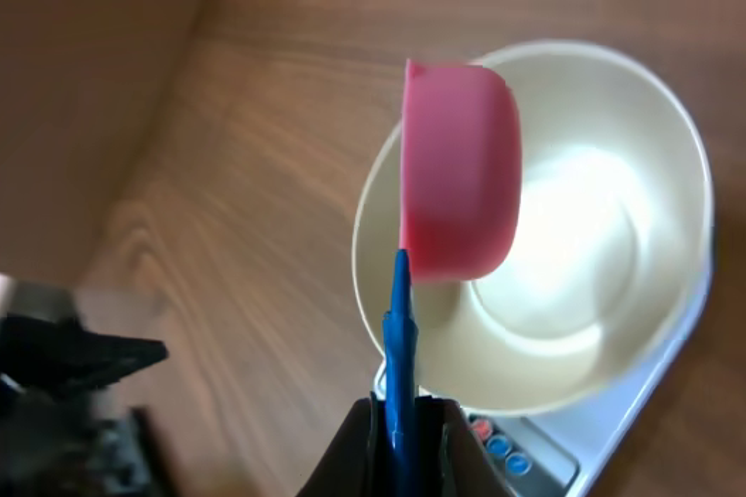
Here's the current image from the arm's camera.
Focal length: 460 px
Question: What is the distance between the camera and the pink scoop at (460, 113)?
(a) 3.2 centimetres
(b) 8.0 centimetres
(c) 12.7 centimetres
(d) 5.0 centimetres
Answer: (c)

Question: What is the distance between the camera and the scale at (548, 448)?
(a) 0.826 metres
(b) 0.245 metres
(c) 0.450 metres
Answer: (b)

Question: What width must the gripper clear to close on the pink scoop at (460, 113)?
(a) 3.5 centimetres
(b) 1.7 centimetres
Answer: (a)

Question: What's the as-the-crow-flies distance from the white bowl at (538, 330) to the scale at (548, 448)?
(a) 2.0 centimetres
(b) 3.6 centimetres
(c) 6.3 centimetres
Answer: (c)

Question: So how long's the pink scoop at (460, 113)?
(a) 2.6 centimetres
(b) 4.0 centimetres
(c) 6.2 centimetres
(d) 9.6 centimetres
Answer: (c)

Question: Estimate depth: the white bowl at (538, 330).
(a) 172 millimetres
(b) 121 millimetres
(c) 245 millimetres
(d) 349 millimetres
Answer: (c)

